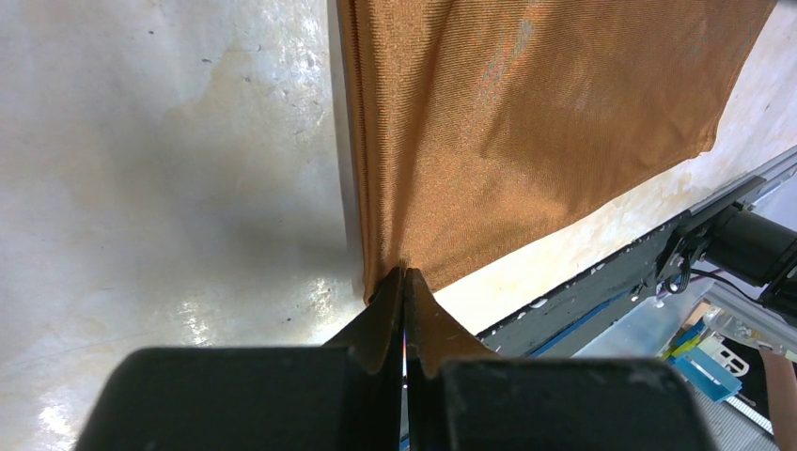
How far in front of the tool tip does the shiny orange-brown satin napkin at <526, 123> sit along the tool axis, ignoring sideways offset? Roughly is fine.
4 cm

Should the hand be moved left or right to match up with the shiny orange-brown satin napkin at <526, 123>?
Right

